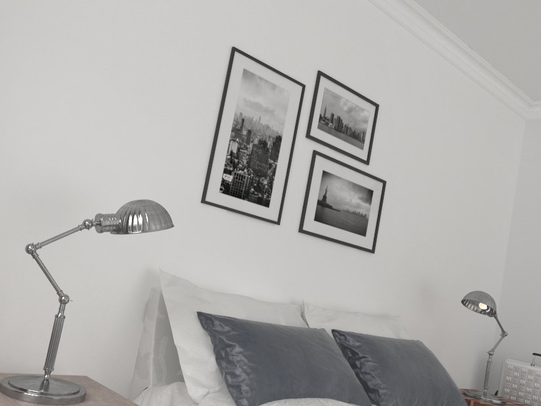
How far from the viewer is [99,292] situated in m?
2.48

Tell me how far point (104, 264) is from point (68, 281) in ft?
0.57

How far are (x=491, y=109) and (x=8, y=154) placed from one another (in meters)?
3.88

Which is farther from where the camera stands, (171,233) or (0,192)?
(171,233)

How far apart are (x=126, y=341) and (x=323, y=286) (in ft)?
4.34

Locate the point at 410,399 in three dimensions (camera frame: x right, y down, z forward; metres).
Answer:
(0.70, 0.99, 2.90)

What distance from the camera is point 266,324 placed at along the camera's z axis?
8.41 ft

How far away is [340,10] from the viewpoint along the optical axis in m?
3.51

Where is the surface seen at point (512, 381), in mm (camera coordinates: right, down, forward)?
(1864, 1376, 4484)

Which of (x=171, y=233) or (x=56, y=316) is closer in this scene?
(x=56, y=316)

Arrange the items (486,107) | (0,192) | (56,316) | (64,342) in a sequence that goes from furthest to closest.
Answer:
1. (486,107)
2. (64,342)
3. (0,192)
4. (56,316)

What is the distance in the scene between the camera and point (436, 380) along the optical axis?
311cm

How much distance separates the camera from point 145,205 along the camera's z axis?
1993 millimetres

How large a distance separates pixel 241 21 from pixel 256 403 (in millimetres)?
1875

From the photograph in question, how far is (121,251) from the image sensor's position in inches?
100

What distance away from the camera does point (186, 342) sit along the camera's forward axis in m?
2.37

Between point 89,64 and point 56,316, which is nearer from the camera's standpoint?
point 56,316

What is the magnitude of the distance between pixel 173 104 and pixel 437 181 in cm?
233

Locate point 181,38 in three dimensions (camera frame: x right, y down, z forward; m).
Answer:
(-0.42, -0.78, 2.74)

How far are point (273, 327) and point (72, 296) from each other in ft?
2.87

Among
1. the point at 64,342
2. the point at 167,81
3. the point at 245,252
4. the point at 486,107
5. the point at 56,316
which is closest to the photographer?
the point at 56,316

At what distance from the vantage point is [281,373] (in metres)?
2.31

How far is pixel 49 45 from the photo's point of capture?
2309 millimetres
